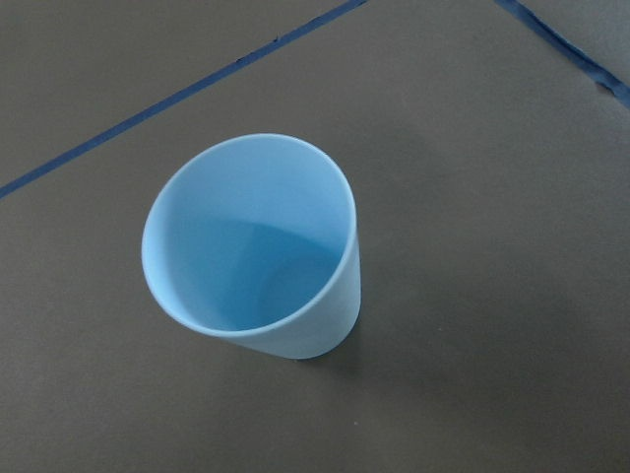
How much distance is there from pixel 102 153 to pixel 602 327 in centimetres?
30.5

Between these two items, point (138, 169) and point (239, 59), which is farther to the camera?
point (239, 59)

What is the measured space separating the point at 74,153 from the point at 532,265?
295 mm

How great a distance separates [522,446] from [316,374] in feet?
0.291

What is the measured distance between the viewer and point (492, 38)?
277 mm

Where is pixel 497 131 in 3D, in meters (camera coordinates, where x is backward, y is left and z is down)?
(-0.246, -0.098, -0.058)

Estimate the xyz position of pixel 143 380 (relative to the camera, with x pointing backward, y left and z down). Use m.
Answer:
(-0.228, 0.086, 0.071)

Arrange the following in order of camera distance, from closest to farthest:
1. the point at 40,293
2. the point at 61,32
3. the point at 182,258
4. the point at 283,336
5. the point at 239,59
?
the point at 283,336
the point at 182,258
the point at 40,293
the point at 239,59
the point at 61,32

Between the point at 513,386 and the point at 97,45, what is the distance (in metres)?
0.381

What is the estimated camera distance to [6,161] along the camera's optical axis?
32.9 centimetres

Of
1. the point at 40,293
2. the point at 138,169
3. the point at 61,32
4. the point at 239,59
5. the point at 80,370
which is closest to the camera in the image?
the point at 80,370

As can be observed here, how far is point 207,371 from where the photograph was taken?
0.223 metres

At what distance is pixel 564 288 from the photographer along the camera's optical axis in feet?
0.664

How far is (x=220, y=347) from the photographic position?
8.95 inches

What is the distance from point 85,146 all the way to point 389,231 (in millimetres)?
222

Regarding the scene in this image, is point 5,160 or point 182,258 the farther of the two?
point 5,160

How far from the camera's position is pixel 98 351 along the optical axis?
0.792 ft

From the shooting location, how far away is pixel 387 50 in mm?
292

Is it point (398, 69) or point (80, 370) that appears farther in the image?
point (398, 69)

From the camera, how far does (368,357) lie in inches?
8.21

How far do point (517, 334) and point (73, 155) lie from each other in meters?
0.297

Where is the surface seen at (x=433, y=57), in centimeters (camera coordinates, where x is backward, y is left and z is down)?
(-28.1, -7.2, -11.1)

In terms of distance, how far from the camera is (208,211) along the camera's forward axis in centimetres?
19.0
